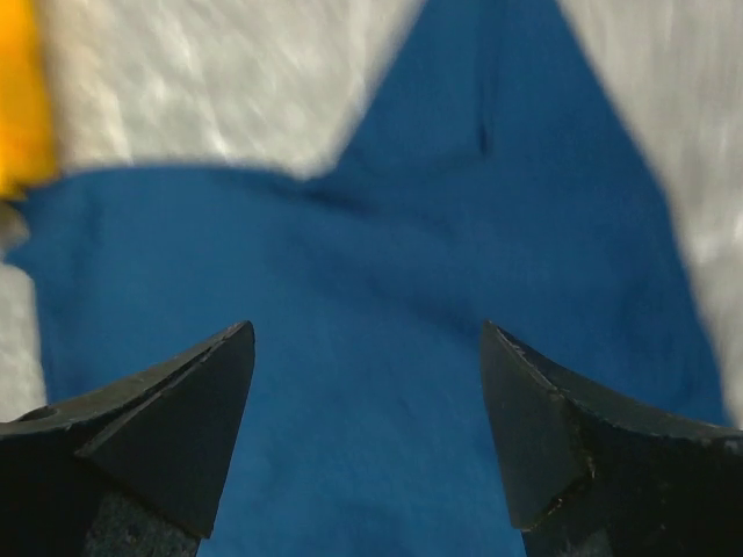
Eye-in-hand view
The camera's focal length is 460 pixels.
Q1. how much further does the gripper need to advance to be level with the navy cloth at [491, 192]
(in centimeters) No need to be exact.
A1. About 13 cm

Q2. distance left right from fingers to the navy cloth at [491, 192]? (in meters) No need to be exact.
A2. 0.07 m right

